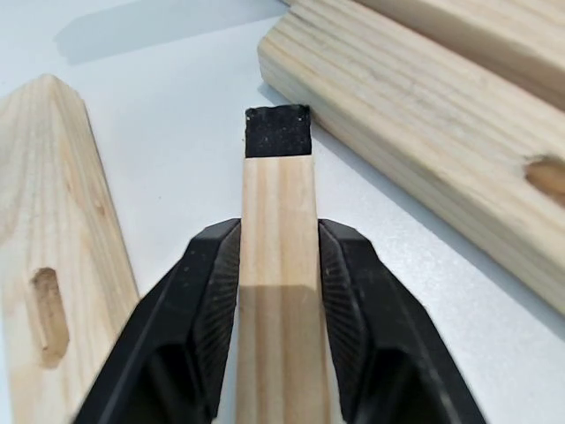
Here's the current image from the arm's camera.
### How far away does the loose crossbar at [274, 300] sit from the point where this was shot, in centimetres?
8.6 cm

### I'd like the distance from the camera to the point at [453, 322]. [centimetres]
8.1 cm

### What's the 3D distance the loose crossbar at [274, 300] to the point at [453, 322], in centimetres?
5.5 cm

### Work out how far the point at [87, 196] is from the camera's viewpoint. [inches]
4.1 in

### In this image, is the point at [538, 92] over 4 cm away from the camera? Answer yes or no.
yes

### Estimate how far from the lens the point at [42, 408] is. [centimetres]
7.5 cm

